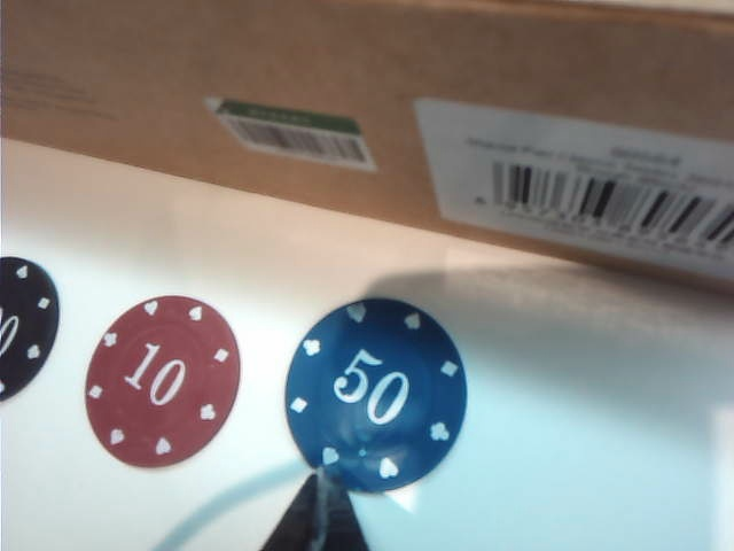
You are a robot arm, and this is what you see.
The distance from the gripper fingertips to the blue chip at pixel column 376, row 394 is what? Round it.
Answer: The gap is 2 cm.
